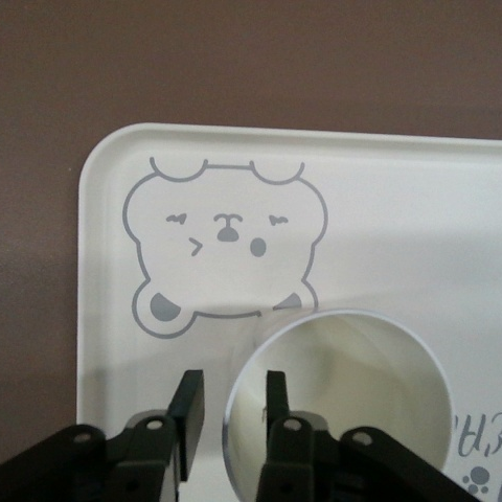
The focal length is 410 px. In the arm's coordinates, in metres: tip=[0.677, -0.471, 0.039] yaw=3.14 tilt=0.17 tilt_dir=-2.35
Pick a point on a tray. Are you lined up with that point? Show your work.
Tray: at (456, 237)
Going straight down, the gripper lands at: (233, 408)
Gap right in the image ≈ 0.126 m
Gap up in the image ≈ 0.071 m
Image right, in the arm's axes = (cos(yaw), sin(yaw)) = (cos(3.14), sin(3.14)) = (-1.000, 0.002)
Image up, in the arm's axes = (-sin(yaw), cos(yaw)) = (-0.002, -1.000)
Move = gap right × image right + gap up × image up = 0.126 × (-1.000, 0.002) + 0.071 × (-0.002, -1.000) = (-0.126, -0.071) m
Goal = tip + move = (0.677, -0.471) + (-0.126, -0.071) = (0.551, -0.542) m
Distance to move = √((-0.126)² + (-0.071)²) = 0.145 m
Lined up (within 0.02 m)? 0.145 ≥ 0.02, so no
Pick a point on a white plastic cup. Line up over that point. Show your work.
White plastic cup: at (358, 370)
Going straight down, the gripper lands at: (233, 408)
Gap right in the image ≈ 0.064 m
Gap up in the image ≈ 0.005 m
Image right, in the arm's axes = (cos(yaw), sin(yaw)) = (cos(3.14), sin(3.14)) = (-1.000, 0.002)
Image up, in the arm's axes = (-sin(yaw), cos(yaw)) = (-0.002, -1.000)
Move = gap right × image right + gap up × image up = 0.064 × (-1.000, 0.002) + 0.005 × (-0.002, -1.000) = (-0.064, -0.005) m
Goal = tip + move = (0.677, -0.471) + (-0.064, -0.005) = (0.613, -0.476) m
Distance to move = √((-0.064)² + (-0.005)²) = 0.064 m
Lined up before the move (within 0.02 m)? 0.064 ≥ 0.02, so no
